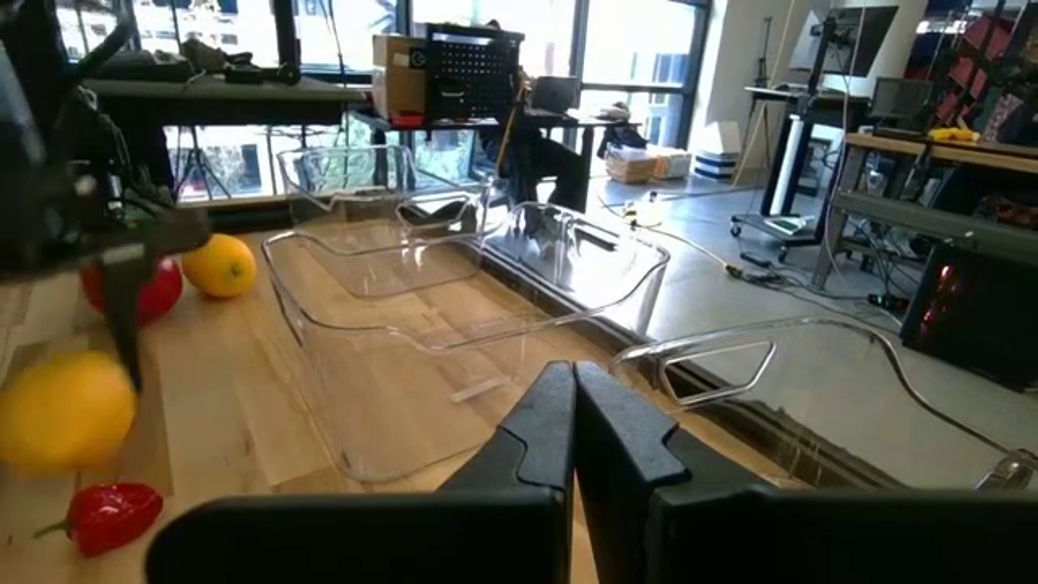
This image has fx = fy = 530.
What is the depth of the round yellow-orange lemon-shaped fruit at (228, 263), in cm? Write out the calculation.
Actual size ≈ 5.7 cm
Endpoints: (194, 286), (248, 250)
Apparent size = √((248 - 194)² + (286 - 250)²) = 65 px
Depth = focal length · actual size / apparent size = 530 · 5.7 / 65 = 46.5 cm
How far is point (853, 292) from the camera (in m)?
3.055
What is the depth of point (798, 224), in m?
3.621
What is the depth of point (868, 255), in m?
3.513
